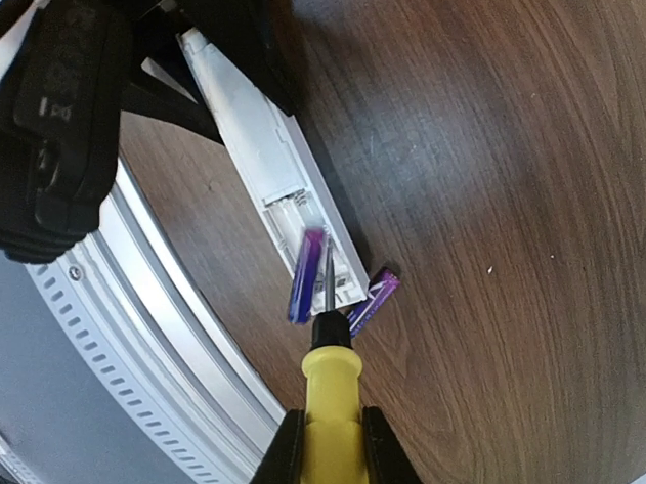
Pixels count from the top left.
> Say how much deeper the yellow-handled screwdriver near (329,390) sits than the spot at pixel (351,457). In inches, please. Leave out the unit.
0.9
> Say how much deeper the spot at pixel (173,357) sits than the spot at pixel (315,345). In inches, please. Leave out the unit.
3.9
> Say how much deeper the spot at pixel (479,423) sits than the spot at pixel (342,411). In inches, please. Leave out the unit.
5.1
